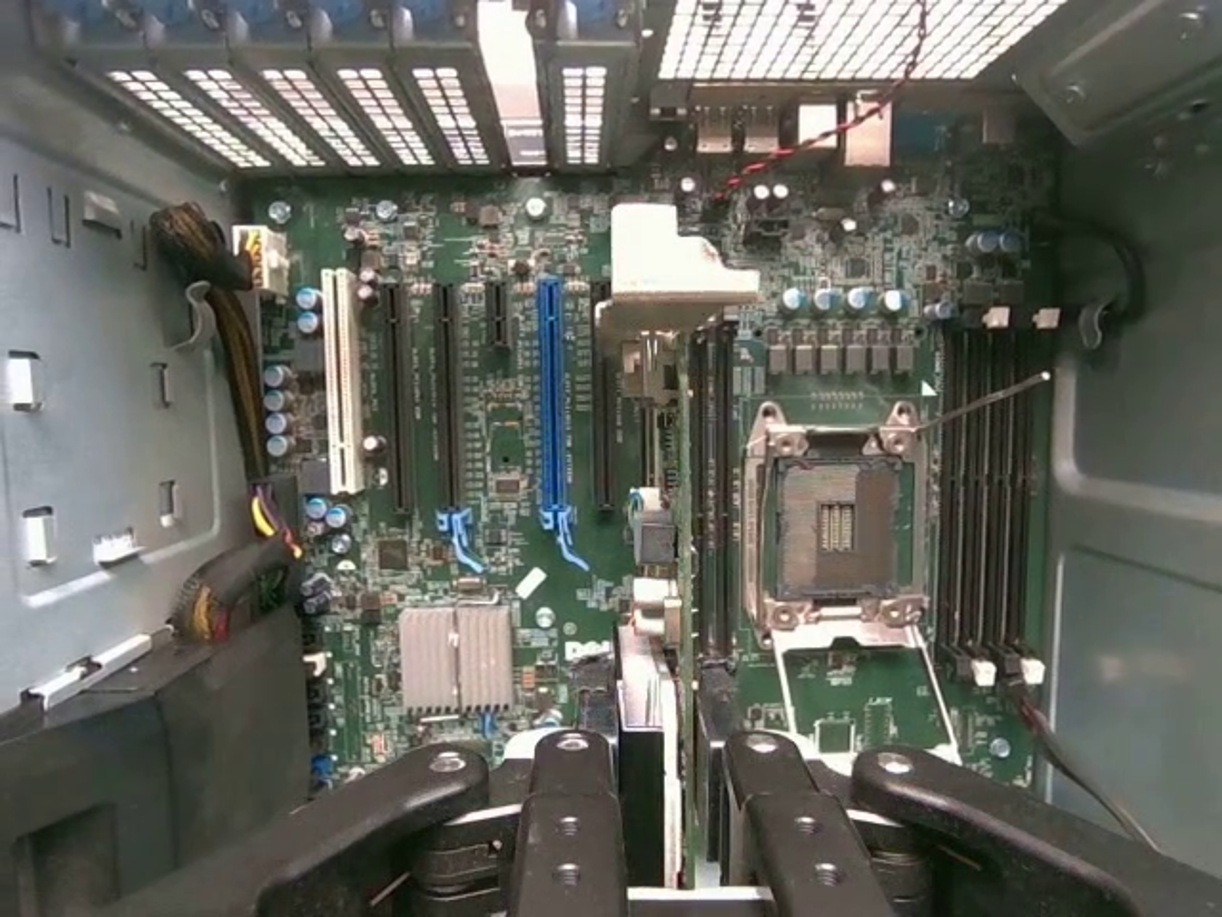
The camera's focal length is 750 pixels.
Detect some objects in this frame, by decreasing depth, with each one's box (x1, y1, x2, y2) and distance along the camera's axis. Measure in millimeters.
- green computer motherboard: [250, 118, 1052, 783], 303 mm
- black cable bundle: [1041, 214, 1146, 319], 270 mm
- black cable bundle: [170, 539, 294, 642], 238 mm
- black cable bundle: [151, 203, 267, 480], 228 mm

